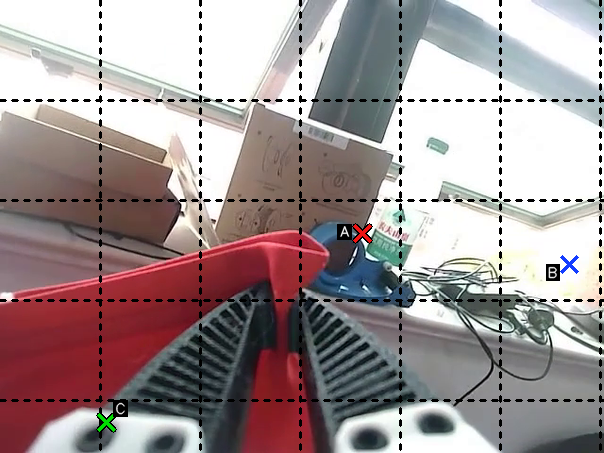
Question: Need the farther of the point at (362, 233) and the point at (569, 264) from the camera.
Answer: The point at (569, 264)

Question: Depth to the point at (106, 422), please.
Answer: Roughly 0.074 metres

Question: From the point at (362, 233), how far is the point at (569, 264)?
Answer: Roughly 0.774 metres

